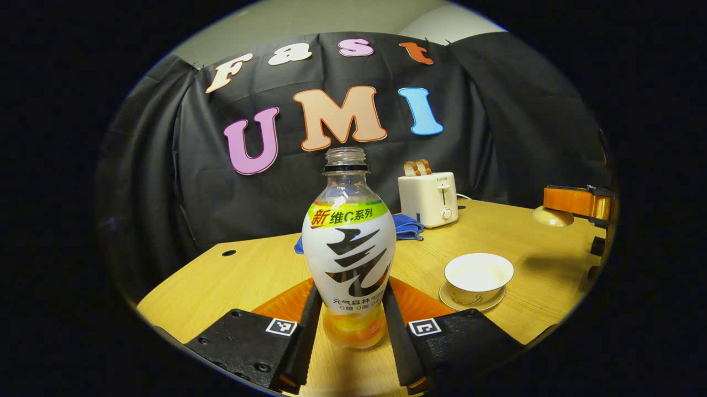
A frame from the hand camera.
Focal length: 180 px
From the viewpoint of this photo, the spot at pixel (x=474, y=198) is 30.8 inches away.
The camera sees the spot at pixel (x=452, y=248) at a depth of 12.6 inches.
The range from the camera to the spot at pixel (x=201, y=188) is 21.9 inches.
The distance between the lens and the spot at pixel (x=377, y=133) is 27.5 inches.
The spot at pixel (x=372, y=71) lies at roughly 26.8 inches from the camera.
